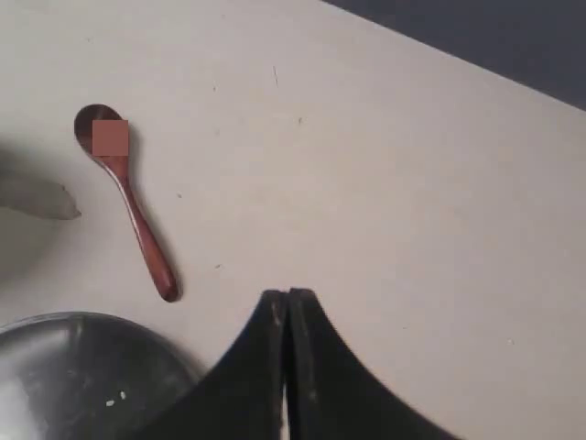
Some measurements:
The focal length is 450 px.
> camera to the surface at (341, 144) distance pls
17.3 inches.
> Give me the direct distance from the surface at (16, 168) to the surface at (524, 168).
18.7 inches.
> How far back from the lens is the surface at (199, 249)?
14.2 inches.
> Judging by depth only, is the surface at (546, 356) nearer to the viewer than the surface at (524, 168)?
Yes.
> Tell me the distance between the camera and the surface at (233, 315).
13.6 inches.
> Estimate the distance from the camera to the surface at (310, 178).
16.3 inches.
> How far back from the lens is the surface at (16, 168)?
14.0 inches.
